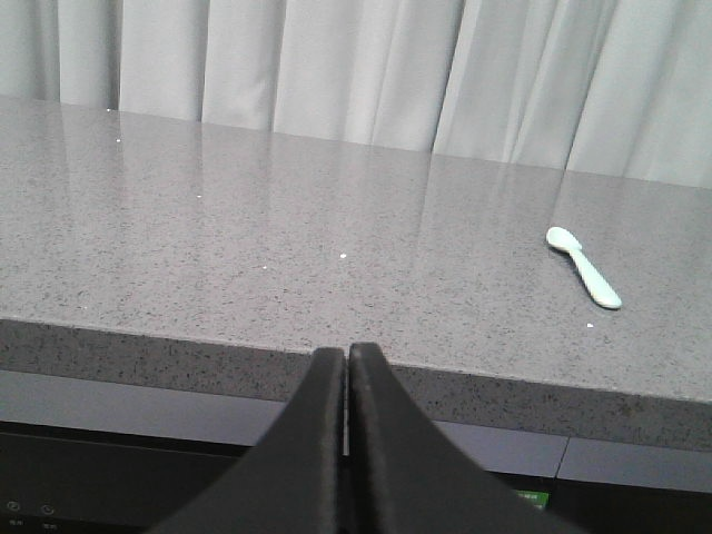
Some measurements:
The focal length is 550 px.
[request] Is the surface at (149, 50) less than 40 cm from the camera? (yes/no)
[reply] no
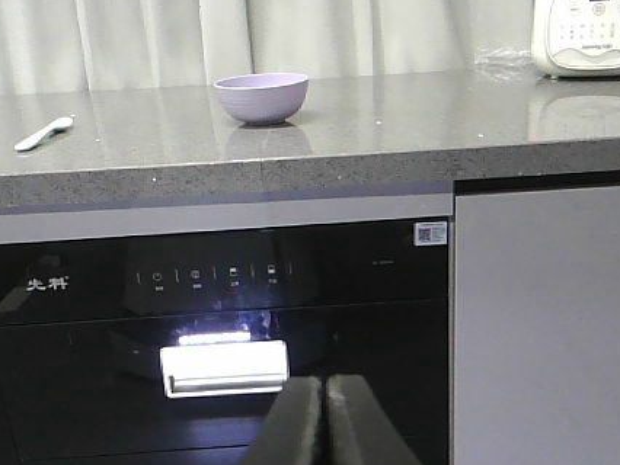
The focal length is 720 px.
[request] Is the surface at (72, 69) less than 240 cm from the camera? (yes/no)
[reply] yes
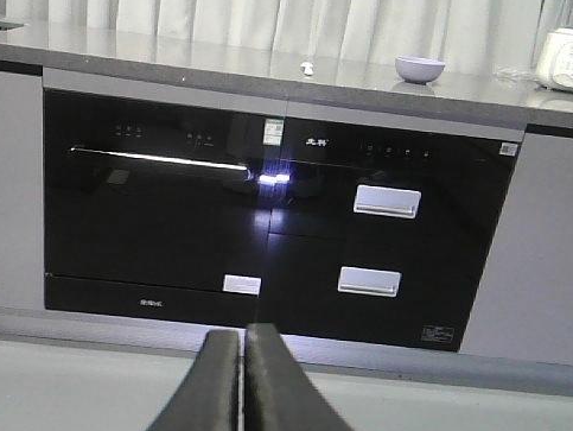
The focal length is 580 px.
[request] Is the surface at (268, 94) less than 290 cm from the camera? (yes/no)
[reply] yes
